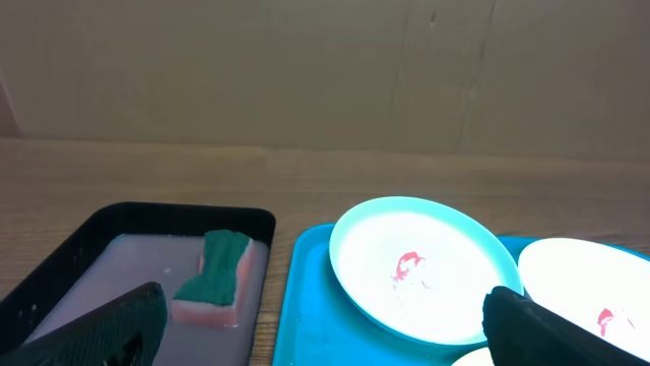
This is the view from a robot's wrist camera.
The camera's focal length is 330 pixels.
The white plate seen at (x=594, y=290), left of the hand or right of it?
That's right.

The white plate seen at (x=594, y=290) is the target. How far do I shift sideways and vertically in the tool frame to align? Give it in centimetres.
The sideways and vertical offset from the gripper's axis to the white plate seen at (x=594, y=290) is 27.4 cm to the right and 17.1 cm down.

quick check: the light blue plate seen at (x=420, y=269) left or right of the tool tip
I'd say right.

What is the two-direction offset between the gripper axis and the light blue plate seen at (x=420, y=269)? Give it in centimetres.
It's 9.8 cm to the right and 15.7 cm down in the gripper's frame.

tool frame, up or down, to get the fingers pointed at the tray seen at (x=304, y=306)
In gripper coordinates, pointing straight at the tray seen at (x=304, y=306) requires the gripper to move down.

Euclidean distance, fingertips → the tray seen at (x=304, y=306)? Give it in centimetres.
21.7 cm, roughly.

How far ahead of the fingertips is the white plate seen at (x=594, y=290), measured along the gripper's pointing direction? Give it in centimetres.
Something like 18.2 cm.

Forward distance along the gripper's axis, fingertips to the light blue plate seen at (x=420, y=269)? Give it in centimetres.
Roughly 19.6 cm.

